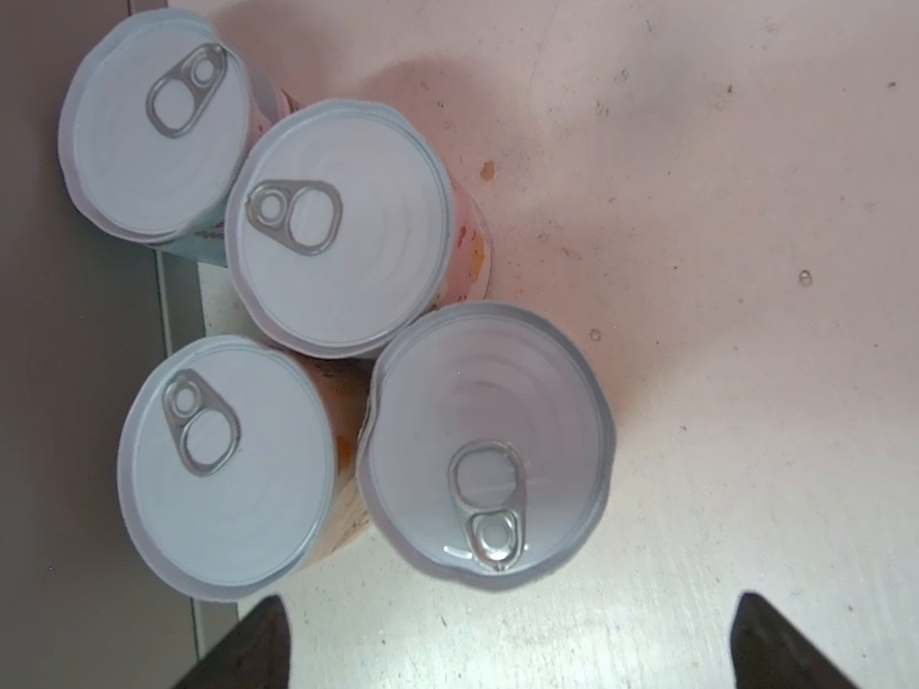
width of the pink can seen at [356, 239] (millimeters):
75
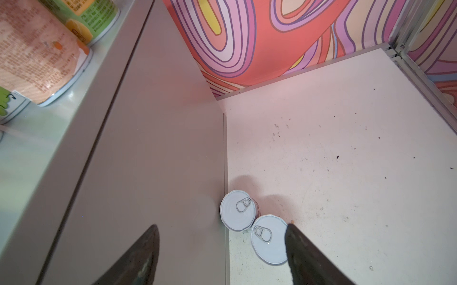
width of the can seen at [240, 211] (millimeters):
74
